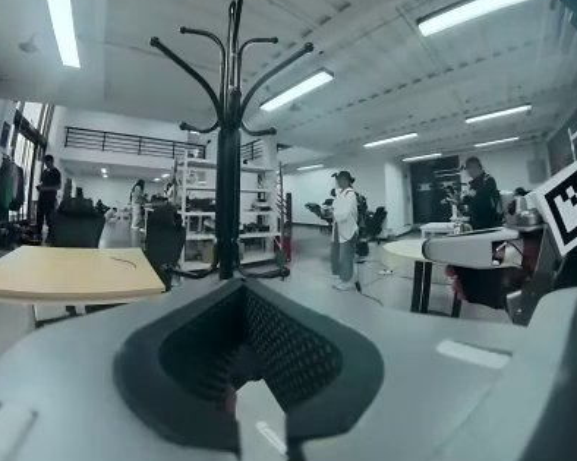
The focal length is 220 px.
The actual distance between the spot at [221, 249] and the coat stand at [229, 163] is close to 18.3 cm.
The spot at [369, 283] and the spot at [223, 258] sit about 322.1 cm from each other.
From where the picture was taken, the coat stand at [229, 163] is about 42.8 cm away.
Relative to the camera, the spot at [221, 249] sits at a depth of 45.2 cm.
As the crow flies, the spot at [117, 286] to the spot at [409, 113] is 504.6 cm.
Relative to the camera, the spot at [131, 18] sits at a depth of 104.1 cm.
